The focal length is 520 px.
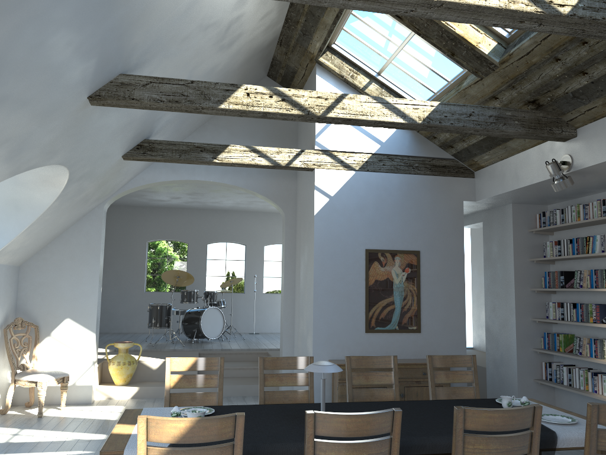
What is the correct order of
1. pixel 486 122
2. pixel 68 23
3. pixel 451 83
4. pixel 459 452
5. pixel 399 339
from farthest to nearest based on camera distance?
1. pixel 399 339
2. pixel 451 83
3. pixel 486 122
4. pixel 68 23
5. pixel 459 452

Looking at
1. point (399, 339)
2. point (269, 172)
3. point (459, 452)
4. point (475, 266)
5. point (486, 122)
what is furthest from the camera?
point (475, 266)

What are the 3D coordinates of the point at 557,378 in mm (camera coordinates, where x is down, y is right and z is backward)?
(1904, 3221, -6635)

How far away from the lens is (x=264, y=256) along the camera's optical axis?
42.6 ft

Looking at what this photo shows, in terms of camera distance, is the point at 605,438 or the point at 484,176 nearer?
the point at 605,438

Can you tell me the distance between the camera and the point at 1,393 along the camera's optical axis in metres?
6.56

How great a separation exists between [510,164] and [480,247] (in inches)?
154

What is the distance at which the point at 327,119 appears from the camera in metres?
4.77

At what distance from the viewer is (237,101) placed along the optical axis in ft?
14.9

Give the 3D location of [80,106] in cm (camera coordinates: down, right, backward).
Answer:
(-100, -185, -437)

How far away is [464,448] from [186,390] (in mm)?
5673

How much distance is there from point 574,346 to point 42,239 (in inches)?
267

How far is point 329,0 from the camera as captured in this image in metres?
2.80

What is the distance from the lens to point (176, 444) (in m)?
2.76

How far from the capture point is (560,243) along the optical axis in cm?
670

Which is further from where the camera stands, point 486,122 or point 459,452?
point 486,122

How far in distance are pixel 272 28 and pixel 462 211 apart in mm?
3375

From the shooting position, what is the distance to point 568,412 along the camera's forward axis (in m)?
3.67

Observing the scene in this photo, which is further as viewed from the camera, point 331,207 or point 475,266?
point 475,266

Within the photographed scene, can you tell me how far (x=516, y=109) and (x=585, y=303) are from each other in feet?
9.43

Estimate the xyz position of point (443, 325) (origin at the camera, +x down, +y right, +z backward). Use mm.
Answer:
(1262, 1811, -6762)

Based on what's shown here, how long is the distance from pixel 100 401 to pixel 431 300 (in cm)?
466

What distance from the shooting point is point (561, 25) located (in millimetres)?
3030
